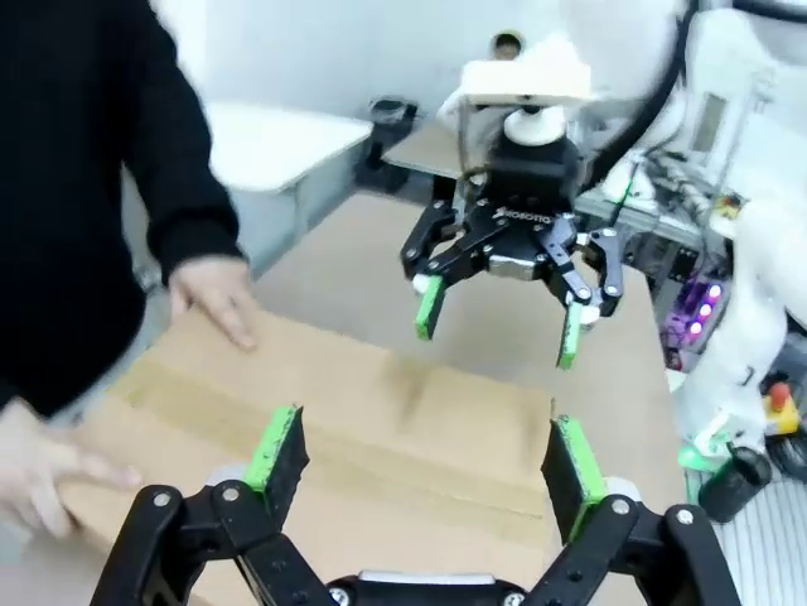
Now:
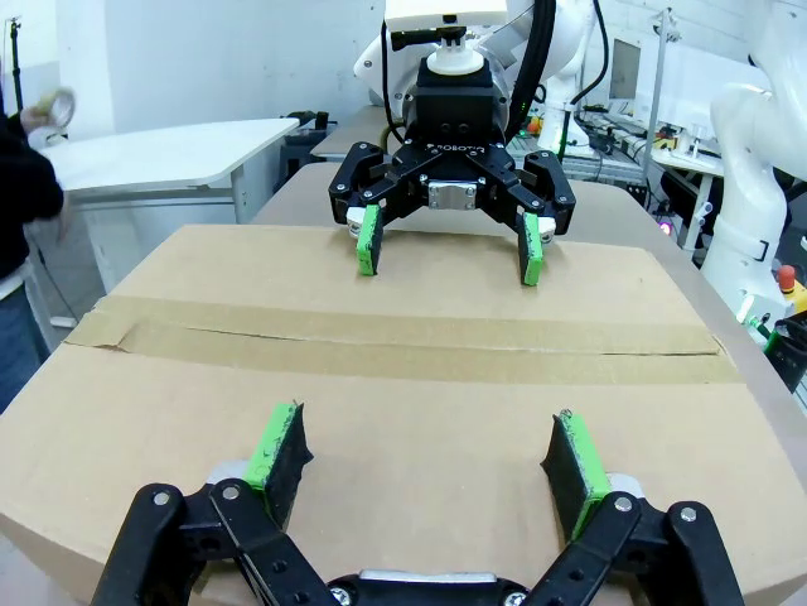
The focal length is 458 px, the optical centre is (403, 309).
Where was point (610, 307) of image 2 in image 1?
[473, 457]
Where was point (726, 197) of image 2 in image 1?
[727, 316]
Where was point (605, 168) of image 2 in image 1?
[662, 226]
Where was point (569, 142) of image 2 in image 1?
[631, 193]
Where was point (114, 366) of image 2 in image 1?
[139, 419]
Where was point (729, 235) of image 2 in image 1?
[719, 354]
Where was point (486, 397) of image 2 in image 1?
[338, 505]
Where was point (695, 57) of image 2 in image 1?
[775, 131]
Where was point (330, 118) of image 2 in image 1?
[419, 111]
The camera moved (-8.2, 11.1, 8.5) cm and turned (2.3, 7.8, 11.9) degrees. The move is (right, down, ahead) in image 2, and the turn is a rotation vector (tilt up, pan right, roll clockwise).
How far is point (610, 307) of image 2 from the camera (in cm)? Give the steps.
Match in image 1: (473, 457)
Lens distortion: too large to triangulate
Estimated depth ≈ 22.8 cm
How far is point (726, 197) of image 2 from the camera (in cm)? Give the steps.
Match in image 1: (727, 316)
Lens distortion: too large to triangulate
Estimated depth ≈ 55.8 cm
